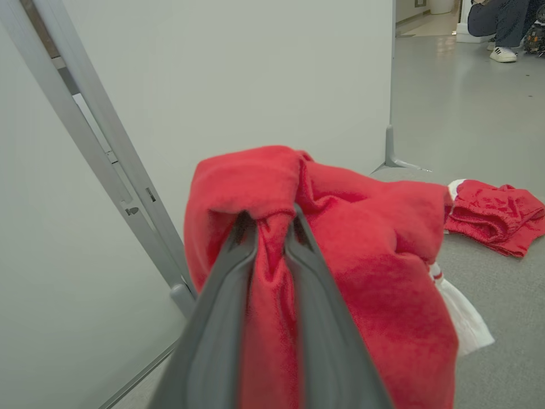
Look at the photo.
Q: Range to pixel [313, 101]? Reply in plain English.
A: 78.3 cm.
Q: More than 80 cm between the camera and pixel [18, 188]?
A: No
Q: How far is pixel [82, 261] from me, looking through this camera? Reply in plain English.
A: Its depth is about 50.8 cm.
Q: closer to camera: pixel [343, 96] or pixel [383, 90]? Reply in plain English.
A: Closer: pixel [343, 96]
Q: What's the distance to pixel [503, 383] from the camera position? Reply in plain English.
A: Approximately 31.0 cm.
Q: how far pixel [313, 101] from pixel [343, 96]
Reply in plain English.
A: approx 14.5 cm
